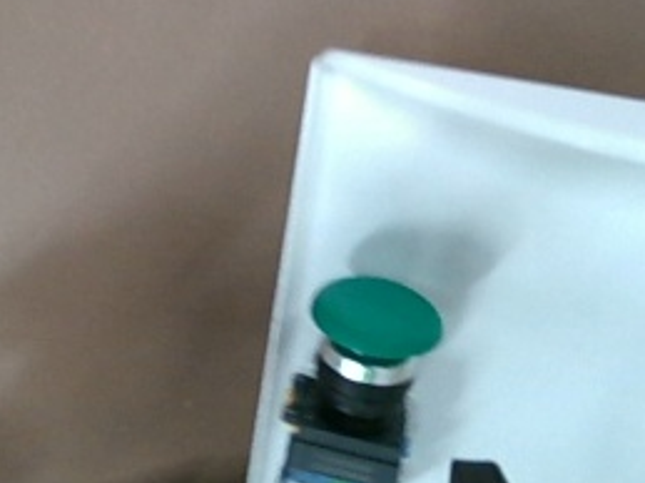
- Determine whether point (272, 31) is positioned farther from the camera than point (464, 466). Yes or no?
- Yes.
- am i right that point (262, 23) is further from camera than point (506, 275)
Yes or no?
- Yes.
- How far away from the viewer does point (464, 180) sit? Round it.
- 28 cm.
